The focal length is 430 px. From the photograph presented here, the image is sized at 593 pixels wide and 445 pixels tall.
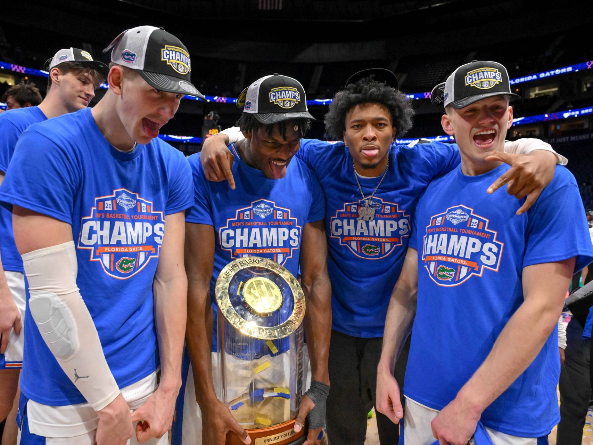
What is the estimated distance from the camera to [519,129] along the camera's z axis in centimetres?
1964

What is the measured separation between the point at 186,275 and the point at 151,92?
0.69m

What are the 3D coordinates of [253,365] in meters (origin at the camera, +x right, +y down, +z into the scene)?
(-0.16, 0.53, 1.61)

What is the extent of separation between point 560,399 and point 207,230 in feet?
9.41

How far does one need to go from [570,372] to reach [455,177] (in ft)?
7.01

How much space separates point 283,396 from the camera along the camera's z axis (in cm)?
167

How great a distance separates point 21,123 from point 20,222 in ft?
3.69

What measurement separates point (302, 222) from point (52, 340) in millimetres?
1078

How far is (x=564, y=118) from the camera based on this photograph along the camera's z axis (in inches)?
655

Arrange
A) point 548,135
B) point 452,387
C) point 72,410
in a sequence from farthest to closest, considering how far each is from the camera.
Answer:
point 548,135 → point 452,387 → point 72,410

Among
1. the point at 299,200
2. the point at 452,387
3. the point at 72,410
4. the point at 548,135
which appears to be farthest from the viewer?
the point at 548,135

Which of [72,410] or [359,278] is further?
[359,278]

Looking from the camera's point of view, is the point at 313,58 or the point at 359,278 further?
the point at 313,58

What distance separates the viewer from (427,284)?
166 centimetres

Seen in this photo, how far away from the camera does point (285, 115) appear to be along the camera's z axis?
1.76 metres

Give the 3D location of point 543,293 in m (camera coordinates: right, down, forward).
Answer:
(0.79, 0.23, 1.40)

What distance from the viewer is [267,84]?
1.80m

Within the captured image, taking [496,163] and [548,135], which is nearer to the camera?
[496,163]

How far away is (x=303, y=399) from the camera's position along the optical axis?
1694 millimetres

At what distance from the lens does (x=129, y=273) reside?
4.52 ft

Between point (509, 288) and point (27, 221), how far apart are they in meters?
1.50

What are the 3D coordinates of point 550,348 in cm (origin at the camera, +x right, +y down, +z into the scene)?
(90, 44, 154)

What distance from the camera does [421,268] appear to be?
1.71 meters
